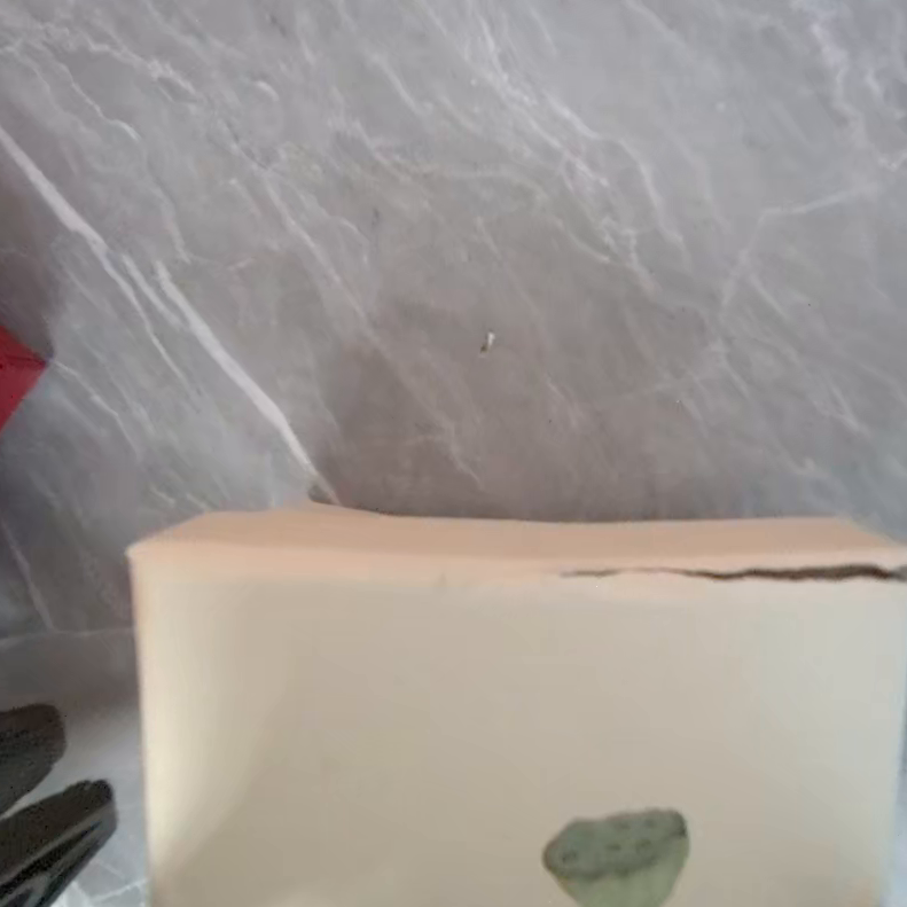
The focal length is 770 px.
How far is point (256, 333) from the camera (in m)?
0.134
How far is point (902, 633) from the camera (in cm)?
8.5
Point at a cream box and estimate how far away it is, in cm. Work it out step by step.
Location: (513, 752)
Opposite edges: (149, 865), (886, 865)
Apparent size = 886 - 149 = 737 px
Real size ≈ 8.4 cm
Depth = focal length × real size / apparent size = 770 × 8.4 / 737 = 8.8 cm
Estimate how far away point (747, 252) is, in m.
0.126
